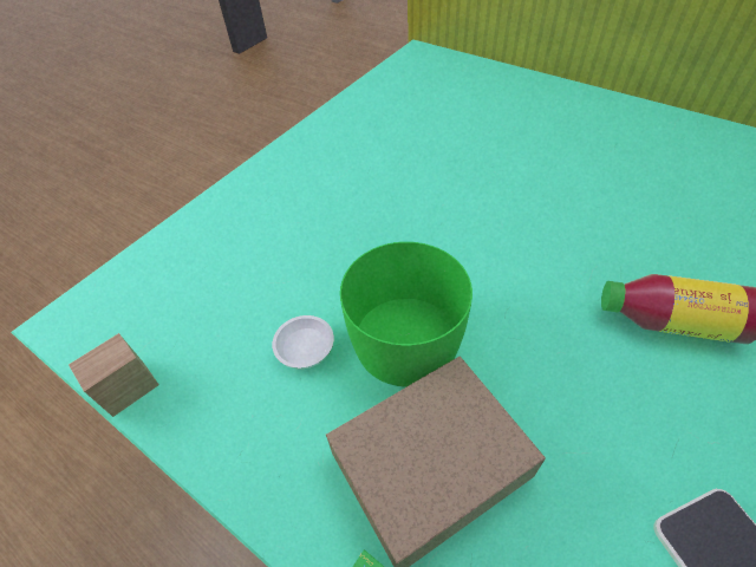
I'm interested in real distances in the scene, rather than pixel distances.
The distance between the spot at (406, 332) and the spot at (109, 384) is 10.9 inches.
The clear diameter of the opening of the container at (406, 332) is 4.5 inches.
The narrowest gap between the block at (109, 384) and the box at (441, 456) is 7.4 inches.
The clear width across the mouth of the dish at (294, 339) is 2.1 inches.
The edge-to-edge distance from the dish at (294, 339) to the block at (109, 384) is 4.5 inches.
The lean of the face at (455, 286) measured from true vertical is 3°.
